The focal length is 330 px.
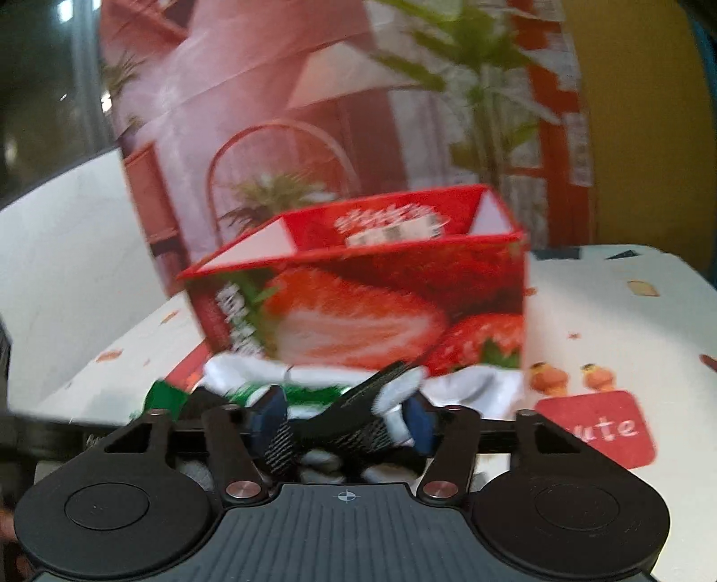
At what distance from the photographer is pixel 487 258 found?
206mm

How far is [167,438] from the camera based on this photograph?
71 mm

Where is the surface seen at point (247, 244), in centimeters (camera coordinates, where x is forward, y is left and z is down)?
(41.1, 12.4, -8.8)

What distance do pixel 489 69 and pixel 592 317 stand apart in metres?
0.497

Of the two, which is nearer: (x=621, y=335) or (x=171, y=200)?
(x=621, y=335)

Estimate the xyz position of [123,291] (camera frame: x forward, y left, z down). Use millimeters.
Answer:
(1085, 846, -84)

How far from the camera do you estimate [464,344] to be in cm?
24.4

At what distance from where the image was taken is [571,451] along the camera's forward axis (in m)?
0.064

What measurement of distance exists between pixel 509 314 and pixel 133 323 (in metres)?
1.315

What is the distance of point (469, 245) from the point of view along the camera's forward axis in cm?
20.6

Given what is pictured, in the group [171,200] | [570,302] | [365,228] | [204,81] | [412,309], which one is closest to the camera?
[412,309]

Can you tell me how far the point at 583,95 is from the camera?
415mm

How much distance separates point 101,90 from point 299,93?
1104mm

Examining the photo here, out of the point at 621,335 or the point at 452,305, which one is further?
the point at 621,335

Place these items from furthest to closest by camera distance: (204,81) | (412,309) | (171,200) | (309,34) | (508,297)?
(171,200) → (204,81) → (309,34) → (412,309) → (508,297)

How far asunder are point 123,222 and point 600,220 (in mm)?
1457

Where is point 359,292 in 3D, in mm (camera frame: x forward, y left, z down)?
(249, -11, -15)

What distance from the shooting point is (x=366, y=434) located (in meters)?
0.149

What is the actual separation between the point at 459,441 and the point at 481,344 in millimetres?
181

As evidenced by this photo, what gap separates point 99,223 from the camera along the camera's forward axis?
975 millimetres

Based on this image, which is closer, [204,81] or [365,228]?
[365,228]

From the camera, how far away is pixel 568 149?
48.6 centimetres

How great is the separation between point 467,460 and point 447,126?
0.657m
